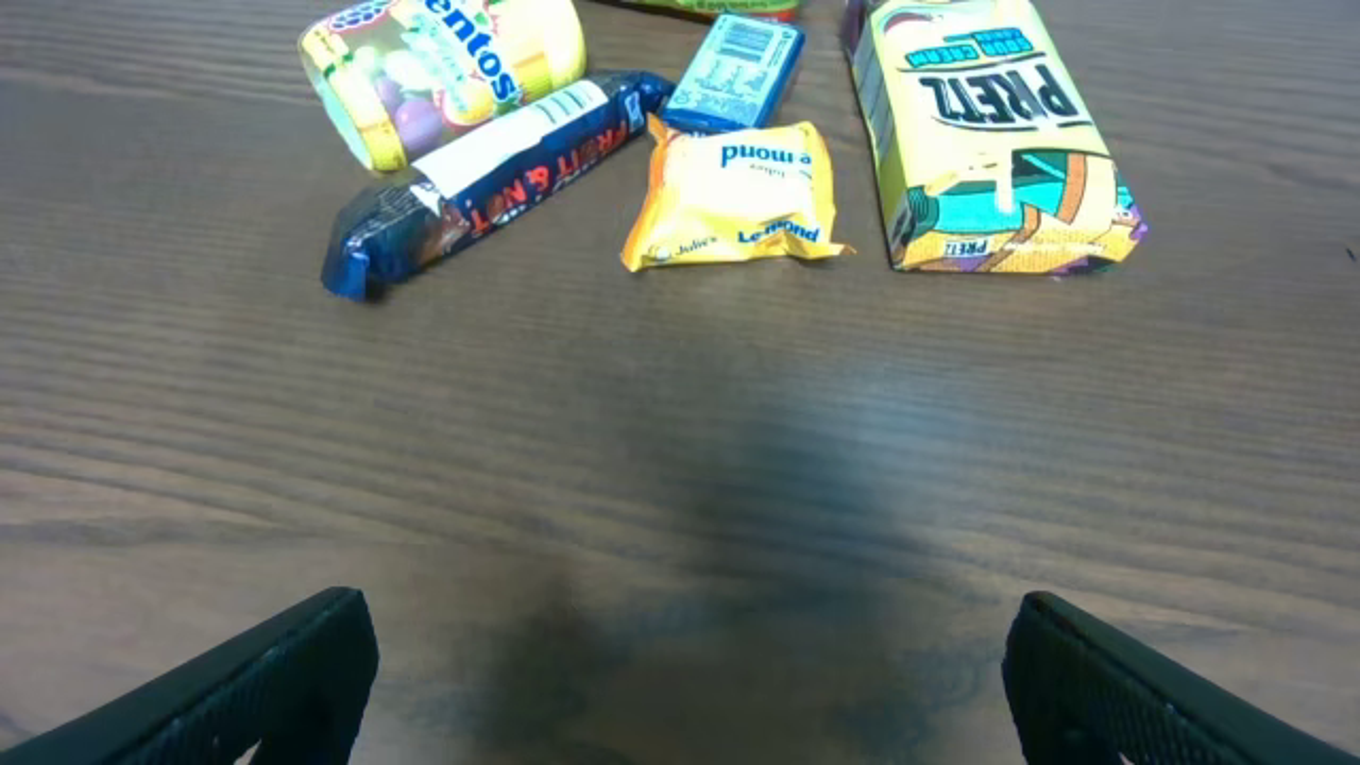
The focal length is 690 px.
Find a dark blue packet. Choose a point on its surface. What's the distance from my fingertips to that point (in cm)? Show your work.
Where the fingertips would meet: pixel (679, 628), depth ~ 9.5 cm
Dark blue packet: pixel (470, 188), depth ~ 23.5 cm
Ahead = object depth - fingertip depth = 23.5 - 9.5 = 14.0 cm
Right of the fingertips ~ -7.3 cm
Down from the fingertips ~ -10.0 cm
Distance = sqrt(ahead**2 + right**2 + down**2) = sqrt(14.0**2 + (-7.3)**2 + (-10.0)**2) = 18.7 cm
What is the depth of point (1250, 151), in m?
0.283
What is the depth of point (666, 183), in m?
0.232
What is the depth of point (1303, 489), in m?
0.204
